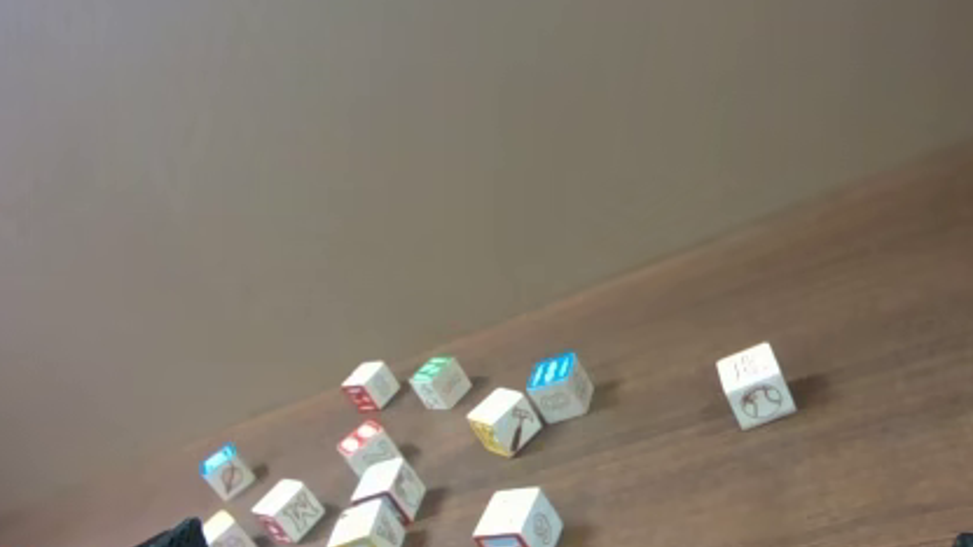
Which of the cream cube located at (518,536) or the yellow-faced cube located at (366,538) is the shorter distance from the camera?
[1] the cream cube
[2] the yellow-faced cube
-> [1] the cream cube
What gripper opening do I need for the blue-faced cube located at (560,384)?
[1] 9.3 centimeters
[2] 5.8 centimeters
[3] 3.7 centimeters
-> [3] 3.7 centimeters
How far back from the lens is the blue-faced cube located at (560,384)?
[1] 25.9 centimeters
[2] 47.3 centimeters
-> [2] 47.3 centimeters
